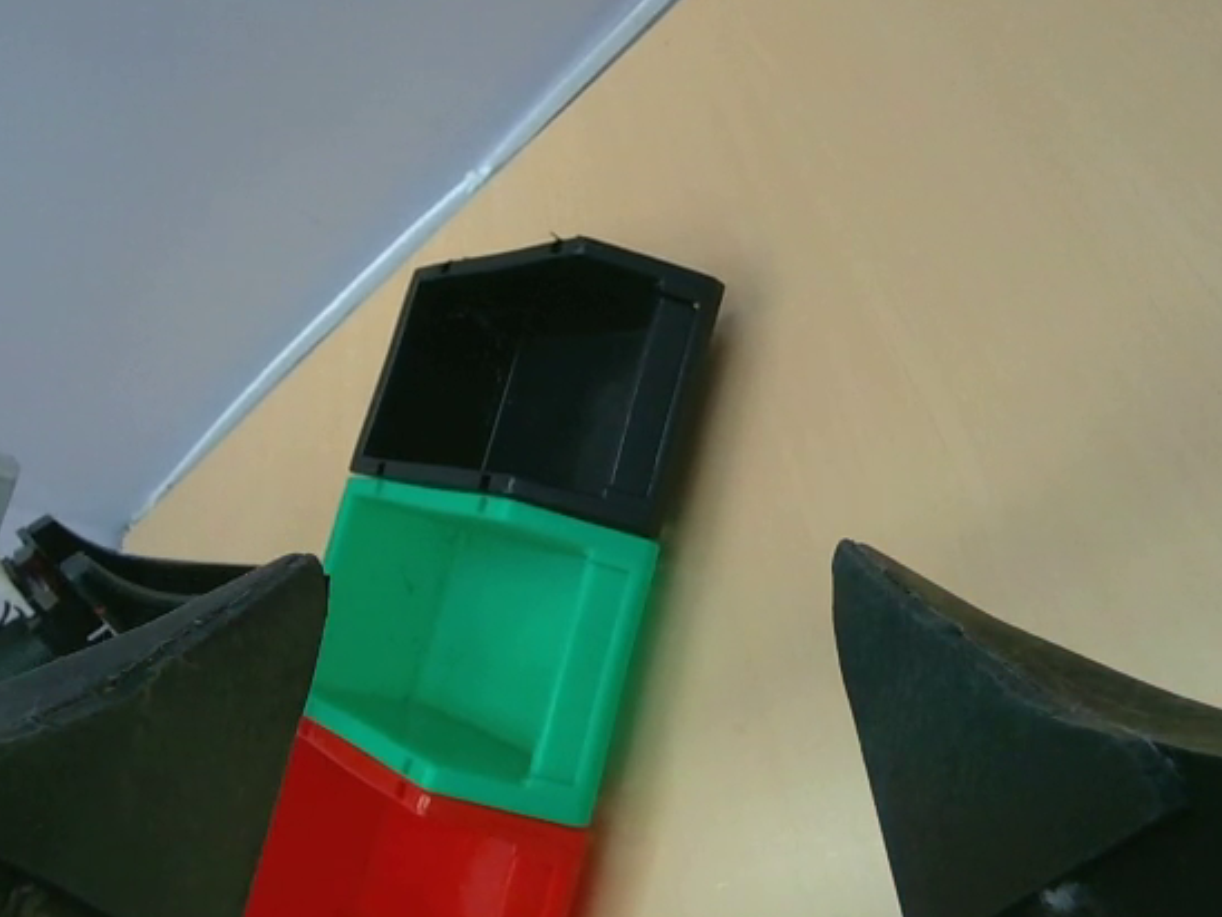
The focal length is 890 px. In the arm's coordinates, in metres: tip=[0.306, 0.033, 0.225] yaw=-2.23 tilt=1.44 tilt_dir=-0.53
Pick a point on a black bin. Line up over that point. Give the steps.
Black bin: pixel (540, 382)
Where the gripper would land: (1027, 737)
Gap right in the picture: about -0.213 m
Gap up in the picture: about 0.224 m
Picture right, in the arm's axes = (cos(yaw), sin(yaw)) = (cos(-2.23), sin(-2.23)) = (-0.612, -0.790)
Picture up, in the arm's axes = (-sin(yaw), cos(yaw)) = (0.790, -0.612)
Move = gap right * picture right + gap up * picture up = -0.213 * (-0.612, -0.790) + 0.224 * (0.790, -0.612) = (0.307, 0.031) m
Target = tip + move = (0.306, 0.033) + (0.307, 0.031) = (0.613, 0.064) m
Distance to move = sqrt(0.307^2 + 0.031^2) = 0.309 m
Lined up already (within 0.02 m)? 0.309 >= 0.02, so no
